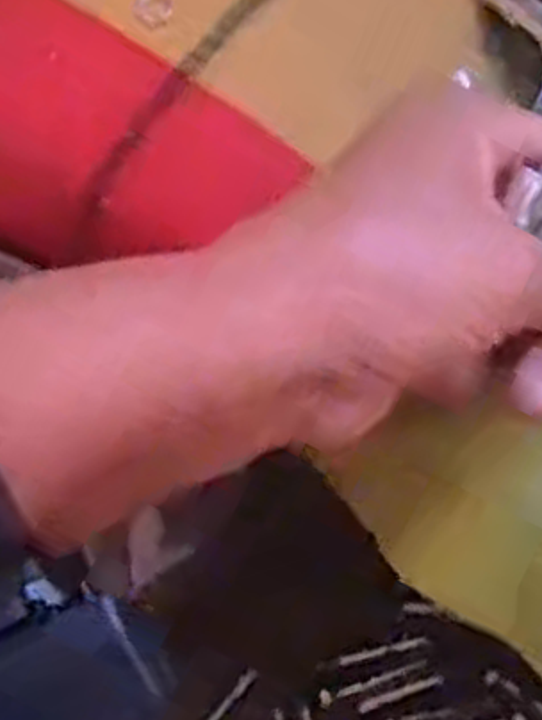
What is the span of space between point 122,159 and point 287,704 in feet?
0.986

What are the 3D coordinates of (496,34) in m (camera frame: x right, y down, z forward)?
(0.073, -0.104, 0.398)

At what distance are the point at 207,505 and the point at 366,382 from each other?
303 millimetres

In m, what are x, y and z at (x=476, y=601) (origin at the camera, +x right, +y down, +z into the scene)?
(0.061, 0.072, 0.356)

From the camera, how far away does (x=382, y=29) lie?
0.450m

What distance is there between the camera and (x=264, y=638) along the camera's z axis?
0.584 meters

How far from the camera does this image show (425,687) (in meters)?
0.572

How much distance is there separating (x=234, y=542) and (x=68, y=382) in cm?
32.7

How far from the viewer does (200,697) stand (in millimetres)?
579

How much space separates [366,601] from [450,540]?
0.235m

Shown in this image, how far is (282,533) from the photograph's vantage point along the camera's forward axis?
0.587 metres

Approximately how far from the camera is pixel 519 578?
346 millimetres

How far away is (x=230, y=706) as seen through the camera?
579mm

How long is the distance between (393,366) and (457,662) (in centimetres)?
32.2

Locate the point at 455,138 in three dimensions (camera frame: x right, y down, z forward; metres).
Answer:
(0.045, -0.053, 0.297)

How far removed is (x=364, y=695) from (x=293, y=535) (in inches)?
3.34

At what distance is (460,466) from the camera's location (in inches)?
13.95

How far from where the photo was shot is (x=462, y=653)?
0.572 metres
